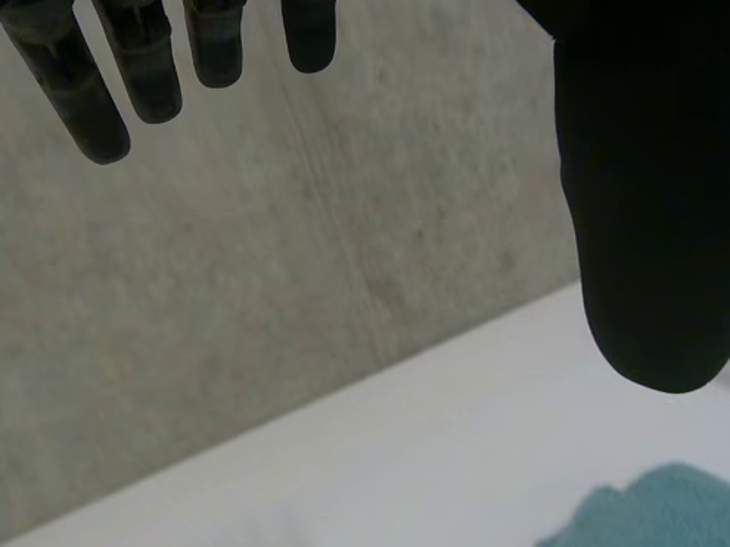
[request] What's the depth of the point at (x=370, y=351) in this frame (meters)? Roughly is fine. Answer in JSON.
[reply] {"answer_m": 0.76}
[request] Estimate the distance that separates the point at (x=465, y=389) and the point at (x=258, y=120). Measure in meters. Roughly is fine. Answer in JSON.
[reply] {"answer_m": 0.39}
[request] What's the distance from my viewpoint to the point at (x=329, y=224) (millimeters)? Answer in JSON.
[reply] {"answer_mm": 717}
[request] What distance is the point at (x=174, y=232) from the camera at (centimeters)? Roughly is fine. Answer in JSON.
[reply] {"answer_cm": 65}
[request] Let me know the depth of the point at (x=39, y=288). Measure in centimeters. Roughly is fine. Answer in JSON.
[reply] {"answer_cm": 62}
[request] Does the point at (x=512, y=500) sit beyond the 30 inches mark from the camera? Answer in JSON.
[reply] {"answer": false}
